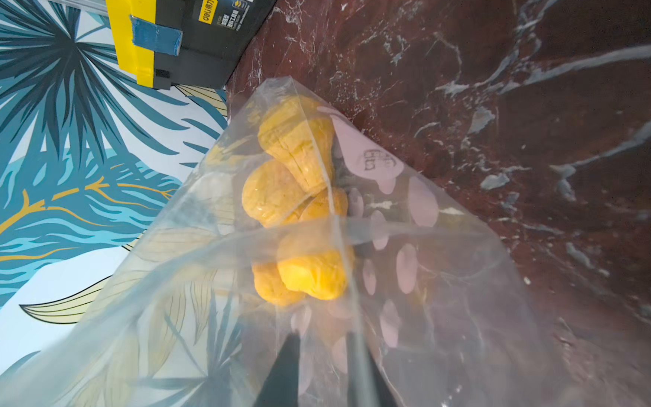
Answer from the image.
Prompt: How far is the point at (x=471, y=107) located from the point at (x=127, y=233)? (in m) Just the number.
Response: 0.610

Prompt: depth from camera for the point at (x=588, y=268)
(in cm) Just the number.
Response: 10.7

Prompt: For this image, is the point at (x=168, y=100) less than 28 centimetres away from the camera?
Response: No

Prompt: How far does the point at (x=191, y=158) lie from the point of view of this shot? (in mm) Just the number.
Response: 576

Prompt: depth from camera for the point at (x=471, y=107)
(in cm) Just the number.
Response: 14.1

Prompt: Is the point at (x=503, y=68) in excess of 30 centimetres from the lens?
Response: No

